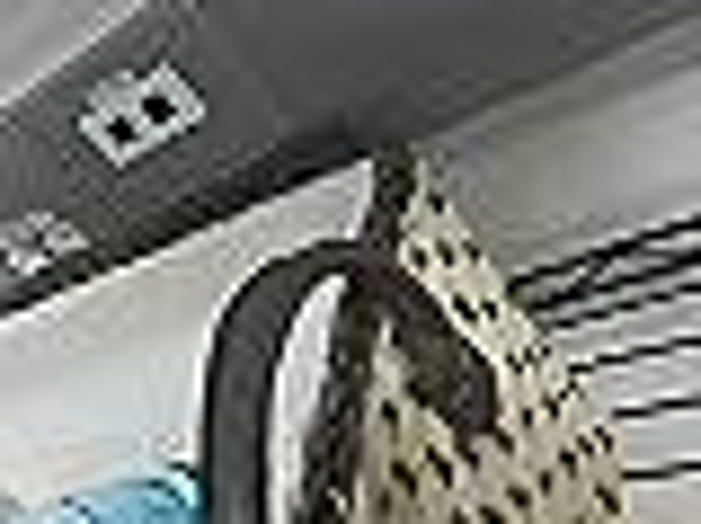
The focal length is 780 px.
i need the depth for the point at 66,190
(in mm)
roughly 429 millimeters
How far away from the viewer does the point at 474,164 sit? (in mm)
roughly 434 millimeters
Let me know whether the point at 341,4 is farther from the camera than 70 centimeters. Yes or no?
no
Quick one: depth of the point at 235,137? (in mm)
roughly 384 millimeters
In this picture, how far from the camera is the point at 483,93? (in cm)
roughly 35.3 centimeters
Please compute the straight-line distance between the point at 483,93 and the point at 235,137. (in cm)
roughly 11.8 centimeters
